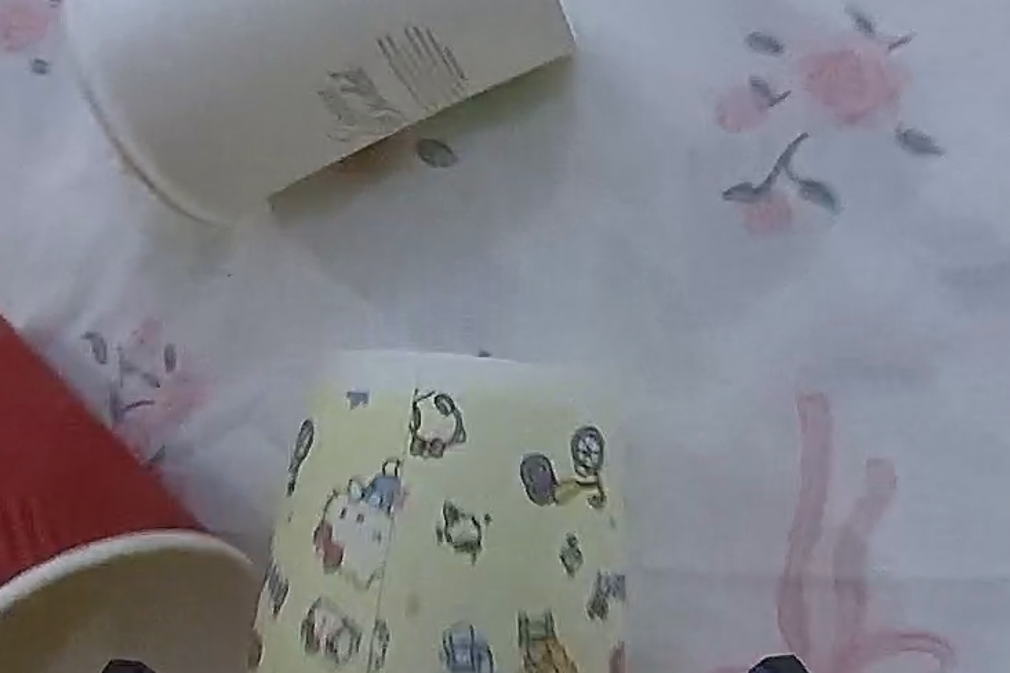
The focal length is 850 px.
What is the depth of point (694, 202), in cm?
15.2
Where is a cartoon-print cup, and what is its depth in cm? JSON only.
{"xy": [436, 657], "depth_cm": 11.0}
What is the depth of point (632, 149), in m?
0.157
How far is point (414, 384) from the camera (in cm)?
11.7
